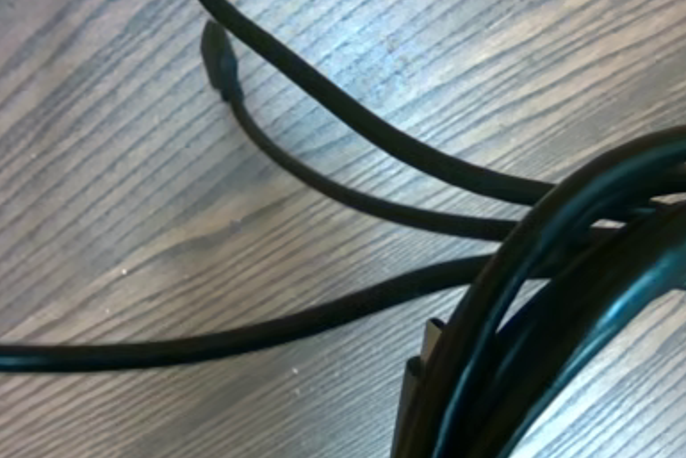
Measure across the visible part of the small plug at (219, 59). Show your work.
True size ≈ 3.3 cm
Edges: (207, 21), (233, 101)
Size in pixels = √((233 − 207)² + (101 − 21)²) = 84 px
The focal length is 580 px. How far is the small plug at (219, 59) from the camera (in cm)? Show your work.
Depth = focal length × true size / size in pixels = 580 × 3.3 / 84 = 22.8 cm
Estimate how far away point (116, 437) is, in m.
0.271
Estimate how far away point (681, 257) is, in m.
0.084
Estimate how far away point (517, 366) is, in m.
0.084
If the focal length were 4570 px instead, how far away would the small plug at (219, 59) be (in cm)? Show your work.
Depth = focal length × true size / size in pixels = 4570 × 3.3 / 84 = 179.5 cm
